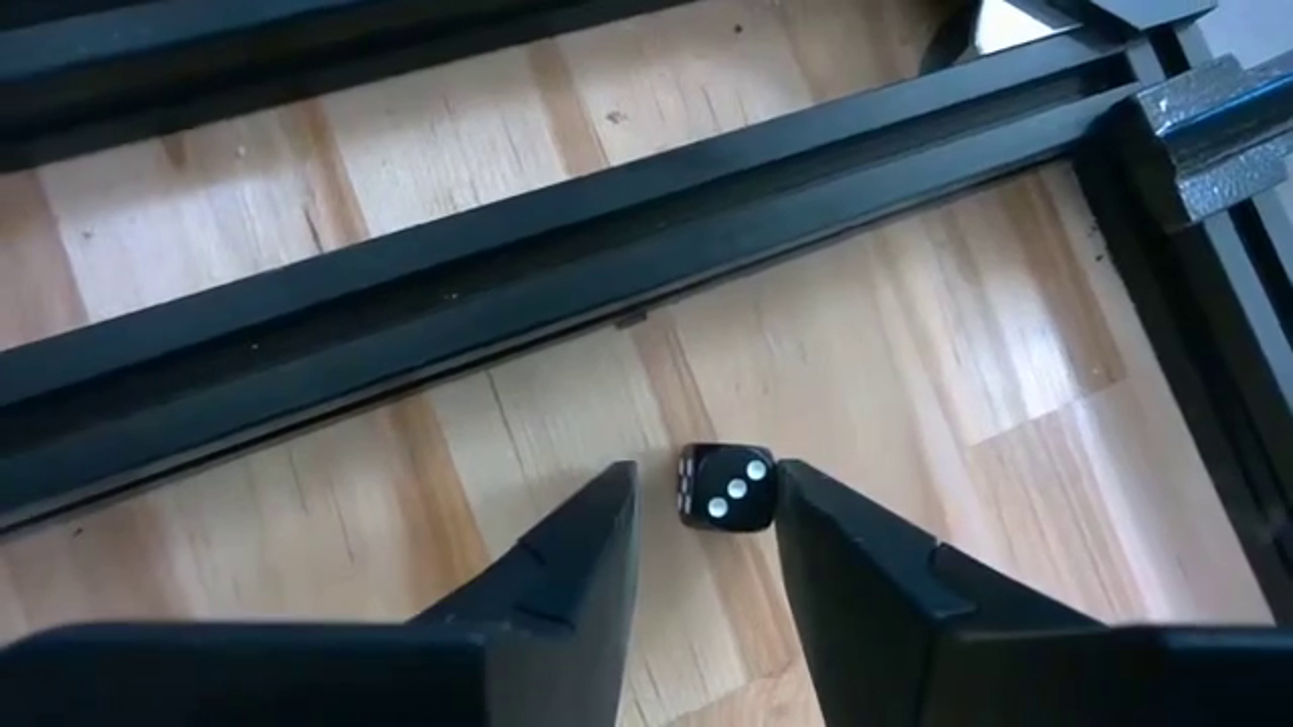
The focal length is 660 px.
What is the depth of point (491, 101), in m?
0.12
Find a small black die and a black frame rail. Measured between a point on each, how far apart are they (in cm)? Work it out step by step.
Small black die: pixel (724, 471), depth: about 10.6 cm
Black frame rail: pixel (168, 386), depth: about 8.7 cm
Gap across the image: about 7.8 cm
Depth gap = 10.6 - 8.7 = 1.9 cm
Straight-line distance = sqrt(gap across the image^2 + depth gap^2) = sqrt(7.8^2 + 1.9^2) = 8.0 cm
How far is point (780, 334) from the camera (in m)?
0.12
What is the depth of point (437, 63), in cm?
11.7
